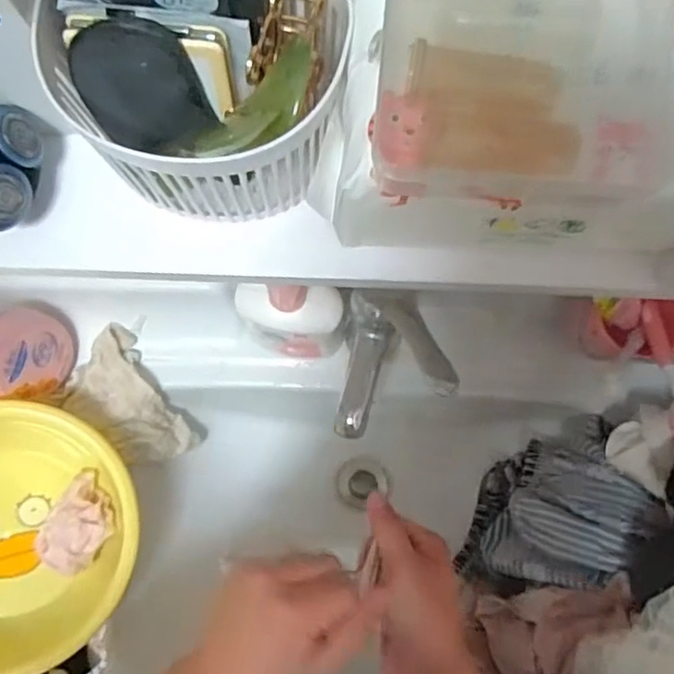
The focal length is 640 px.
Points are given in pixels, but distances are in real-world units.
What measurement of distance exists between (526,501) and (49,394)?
479 mm

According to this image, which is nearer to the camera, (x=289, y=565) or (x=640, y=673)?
(x=289, y=565)

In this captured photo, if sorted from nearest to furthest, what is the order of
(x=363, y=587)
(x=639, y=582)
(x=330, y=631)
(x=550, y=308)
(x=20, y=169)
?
(x=20, y=169) → (x=330, y=631) → (x=363, y=587) → (x=639, y=582) → (x=550, y=308)

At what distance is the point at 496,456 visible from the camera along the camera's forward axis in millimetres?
738

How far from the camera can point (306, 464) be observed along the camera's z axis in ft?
2.538

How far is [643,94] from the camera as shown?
23.4cm

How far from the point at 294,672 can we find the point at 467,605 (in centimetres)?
32.7

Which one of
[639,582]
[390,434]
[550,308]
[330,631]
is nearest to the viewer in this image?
[330,631]

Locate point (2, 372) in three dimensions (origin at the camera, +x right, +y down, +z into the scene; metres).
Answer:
(-0.295, 0.031, 0.555)

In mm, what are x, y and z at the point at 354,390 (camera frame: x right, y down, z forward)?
(14, 44, 533)

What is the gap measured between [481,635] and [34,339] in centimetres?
51.7

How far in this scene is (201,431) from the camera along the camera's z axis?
71.2cm

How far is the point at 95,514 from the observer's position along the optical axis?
584 millimetres

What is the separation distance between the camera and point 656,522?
551mm

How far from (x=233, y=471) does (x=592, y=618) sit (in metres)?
0.406

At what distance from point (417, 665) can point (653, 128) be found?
1.208 ft

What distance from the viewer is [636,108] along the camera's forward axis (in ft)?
0.765

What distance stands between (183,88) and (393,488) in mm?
604

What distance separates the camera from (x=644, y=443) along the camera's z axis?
58.0 cm

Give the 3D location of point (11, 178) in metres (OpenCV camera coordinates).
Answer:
(-0.146, -0.071, 0.281)

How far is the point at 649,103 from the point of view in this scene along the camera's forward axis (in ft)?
0.766

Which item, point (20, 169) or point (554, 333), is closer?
point (20, 169)

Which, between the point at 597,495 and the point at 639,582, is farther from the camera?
the point at 597,495
